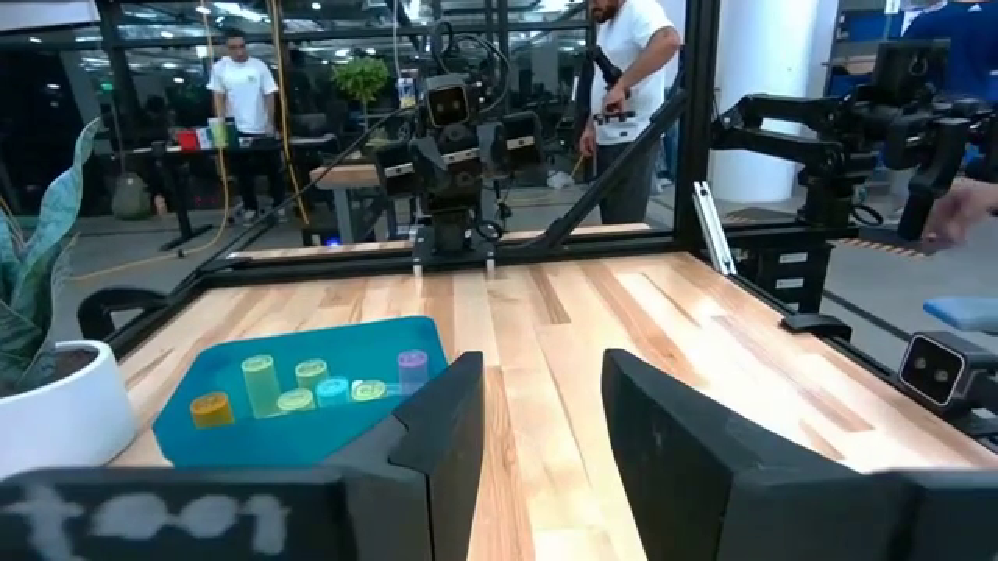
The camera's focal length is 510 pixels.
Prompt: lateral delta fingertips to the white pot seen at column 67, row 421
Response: 31.8cm to the left

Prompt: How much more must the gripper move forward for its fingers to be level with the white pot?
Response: Approximately 20.1cm

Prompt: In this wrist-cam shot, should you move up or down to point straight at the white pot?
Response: Down

